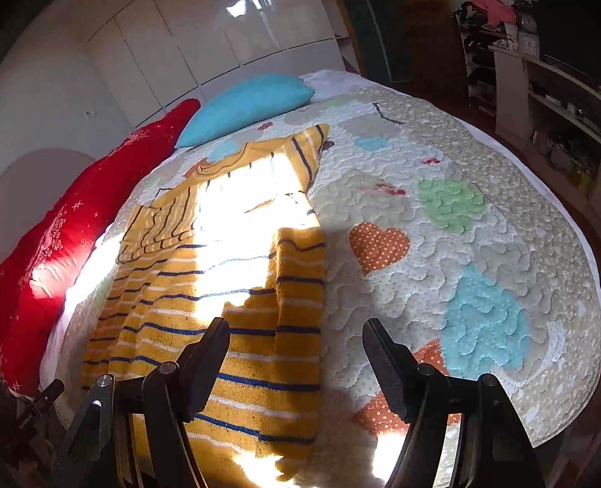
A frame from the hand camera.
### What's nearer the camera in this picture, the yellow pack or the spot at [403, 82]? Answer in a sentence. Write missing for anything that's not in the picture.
missing

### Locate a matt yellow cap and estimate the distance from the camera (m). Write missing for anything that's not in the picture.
missing

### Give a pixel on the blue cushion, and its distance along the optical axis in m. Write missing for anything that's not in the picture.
[245, 105], 0.565m

